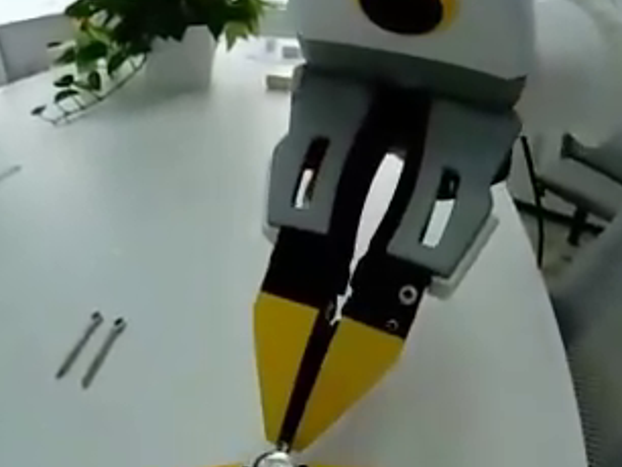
From the camera, how far is point (336, 392)? Report lengths in centimetres. Roughly is fine. Tell me briefly. Answer: Point (336, 392) sits about 12 centimetres away.
From the camera, how far is point (279, 435)? Report lengths in centimetres. Roughly is fine. Tell me briefly. Answer: Point (279, 435) sits about 12 centimetres away.
From the camera, how far is point (188, 238)? Report lengths in centimetres. Roughly is fine. Tell me briefly. Answer: Point (188, 238) sits about 32 centimetres away.
From the camera, how far is point (507, 11)? Report lengths in centimetres. Roughly is fine. Tell me briefly. Answer: Point (507, 11) sits about 9 centimetres away.
